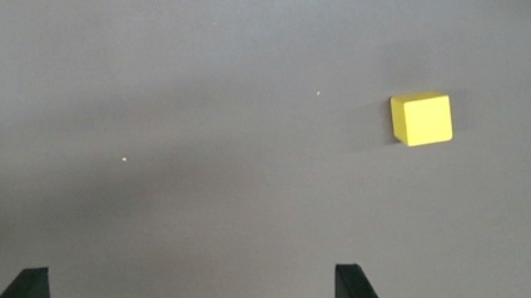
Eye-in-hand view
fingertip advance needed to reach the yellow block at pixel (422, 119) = 14 inches
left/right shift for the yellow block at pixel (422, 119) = Right: 9 inches
